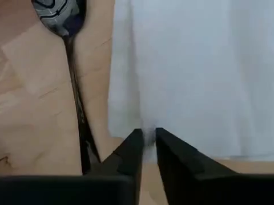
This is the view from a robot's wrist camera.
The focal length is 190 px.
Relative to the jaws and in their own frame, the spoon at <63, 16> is 6.1cm to the left, 7.0cm up and 5.1cm forward.
